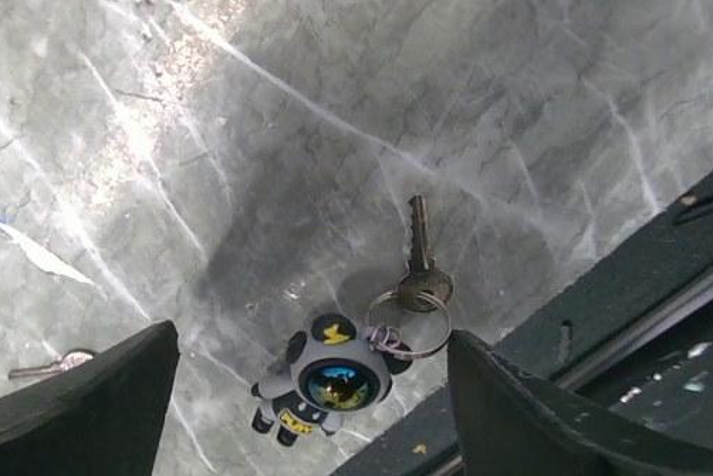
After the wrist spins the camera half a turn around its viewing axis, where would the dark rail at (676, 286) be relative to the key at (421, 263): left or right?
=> left
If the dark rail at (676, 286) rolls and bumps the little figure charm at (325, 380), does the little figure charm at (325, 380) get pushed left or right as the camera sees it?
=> left
